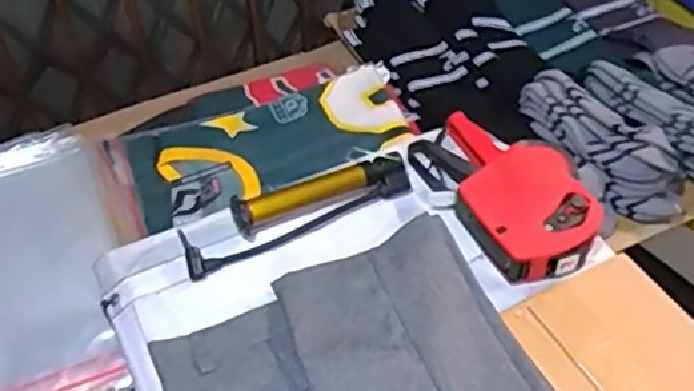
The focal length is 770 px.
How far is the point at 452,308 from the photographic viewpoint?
69.4 centimetres

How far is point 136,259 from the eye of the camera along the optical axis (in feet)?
2.596

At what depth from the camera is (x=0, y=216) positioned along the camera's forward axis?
0.974 metres

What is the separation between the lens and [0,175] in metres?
1.019

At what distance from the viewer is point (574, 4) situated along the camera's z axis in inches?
47.52

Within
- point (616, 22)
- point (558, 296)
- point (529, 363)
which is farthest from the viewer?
point (616, 22)

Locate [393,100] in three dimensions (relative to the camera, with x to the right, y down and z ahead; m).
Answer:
(0.064, -0.131, 1.065)

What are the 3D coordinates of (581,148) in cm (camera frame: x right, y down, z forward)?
(29.7, -5.9, 97.8)

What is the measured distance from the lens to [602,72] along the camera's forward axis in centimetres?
102.0

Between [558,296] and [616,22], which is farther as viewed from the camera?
[616,22]

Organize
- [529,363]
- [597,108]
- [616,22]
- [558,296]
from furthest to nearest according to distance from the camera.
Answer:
1. [616,22]
2. [597,108]
3. [558,296]
4. [529,363]

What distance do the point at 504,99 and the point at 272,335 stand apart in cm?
57.3

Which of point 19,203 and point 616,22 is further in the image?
point 616,22

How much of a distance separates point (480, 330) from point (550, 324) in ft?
0.268

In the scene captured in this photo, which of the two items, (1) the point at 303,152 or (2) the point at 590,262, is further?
(1) the point at 303,152

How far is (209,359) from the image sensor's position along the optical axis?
70.1 centimetres

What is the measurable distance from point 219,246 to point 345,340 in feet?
0.602

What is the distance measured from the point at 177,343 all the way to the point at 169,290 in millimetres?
66

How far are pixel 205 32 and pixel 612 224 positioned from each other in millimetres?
1381

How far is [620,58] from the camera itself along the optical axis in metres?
1.128

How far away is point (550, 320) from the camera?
72.3 centimetres

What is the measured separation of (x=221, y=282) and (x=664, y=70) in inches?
26.20

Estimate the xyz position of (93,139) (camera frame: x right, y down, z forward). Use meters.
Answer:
(-0.355, -0.078, 1.067)
